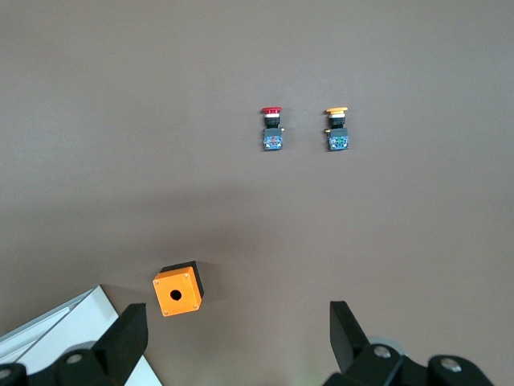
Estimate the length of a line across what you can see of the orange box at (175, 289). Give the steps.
Actual size ≈ 8.6 cm
Endpoints: (156, 295), (201, 283)
Size in the image = √((201 - 156)² + (295 - 283)²) = 47 px
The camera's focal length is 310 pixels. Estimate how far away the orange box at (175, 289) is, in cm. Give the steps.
Depth = focal length × actual size / size in the image = 310 × 8.6 / 47 = 56.7 cm
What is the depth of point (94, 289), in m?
0.630
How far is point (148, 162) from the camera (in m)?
0.612
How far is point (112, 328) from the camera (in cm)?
12.2
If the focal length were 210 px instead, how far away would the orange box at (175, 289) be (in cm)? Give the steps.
Depth = focal length × actual size / size in the image = 210 × 8.6 / 47 = 38.4 cm
